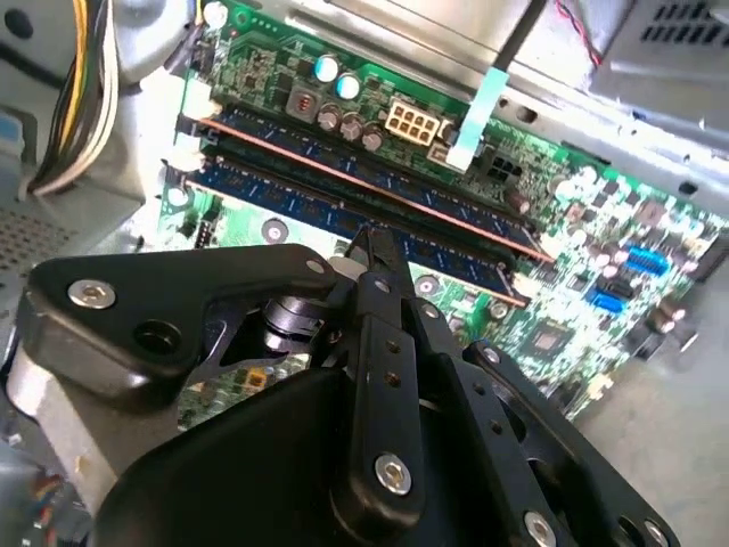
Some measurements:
Checking: how far is the spot at pixel (458, 169) from my camera right now?
[A] 0.175 m
[B] 0.306 m
[C] 0.534 m
[D] 0.933 m
A
Depth to the spot at pixel (456, 471), please.
[A] 0.076 m
[B] 0.050 m
[C] 0.180 m
[D] 0.117 m
A
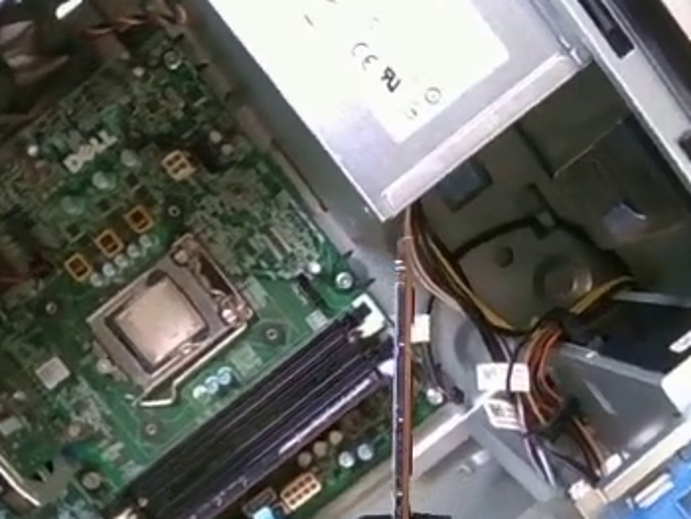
Checking: how far is the spot at pixel (498, 393) from my camera right now?
[A] 0.802 m
[B] 0.371 m
[C] 0.546 m
B
Depth to the spot at pixel (532, 229), please.
[A] 0.240 m
[B] 0.396 m
B
